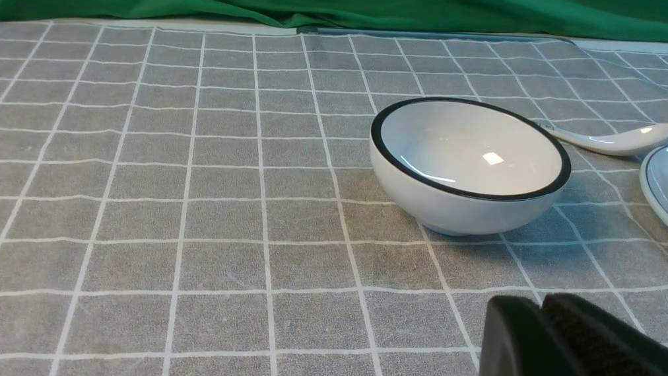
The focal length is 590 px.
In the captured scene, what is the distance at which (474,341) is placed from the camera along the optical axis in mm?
300

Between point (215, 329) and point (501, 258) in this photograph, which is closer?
point (215, 329)

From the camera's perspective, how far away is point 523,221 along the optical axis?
1.072 feet

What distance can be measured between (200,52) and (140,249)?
269 millimetres

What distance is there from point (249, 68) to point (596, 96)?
12.32 inches

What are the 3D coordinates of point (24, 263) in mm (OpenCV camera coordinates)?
(-162, 40, 306)

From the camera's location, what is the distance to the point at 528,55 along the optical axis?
2.005 ft

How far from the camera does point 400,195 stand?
0.329m

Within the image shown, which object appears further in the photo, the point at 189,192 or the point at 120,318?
the point at 189,192

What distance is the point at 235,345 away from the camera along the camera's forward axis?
0.916 ft

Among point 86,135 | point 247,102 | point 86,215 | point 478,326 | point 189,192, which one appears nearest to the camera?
point 478,326

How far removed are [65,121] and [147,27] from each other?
18.8 cm

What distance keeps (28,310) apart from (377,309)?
0.172 m

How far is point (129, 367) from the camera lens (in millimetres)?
263

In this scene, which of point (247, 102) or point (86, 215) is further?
point (247, 102)

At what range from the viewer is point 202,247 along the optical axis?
0.331m

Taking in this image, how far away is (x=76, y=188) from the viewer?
36.2cm

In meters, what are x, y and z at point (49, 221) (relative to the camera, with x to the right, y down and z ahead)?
(-0.163, 0.019, 0.335)

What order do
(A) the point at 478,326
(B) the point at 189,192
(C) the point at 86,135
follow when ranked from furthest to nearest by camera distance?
(C) the point at 86,135 → (B) the point at 189,192 → (A) the point at 478,326

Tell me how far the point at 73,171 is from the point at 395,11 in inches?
15.16

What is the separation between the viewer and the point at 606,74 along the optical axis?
23.31 inches

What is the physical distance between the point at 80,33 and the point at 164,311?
0.361 meters

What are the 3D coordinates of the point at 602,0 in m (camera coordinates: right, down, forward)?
(0.289, -0.202, 0.663)
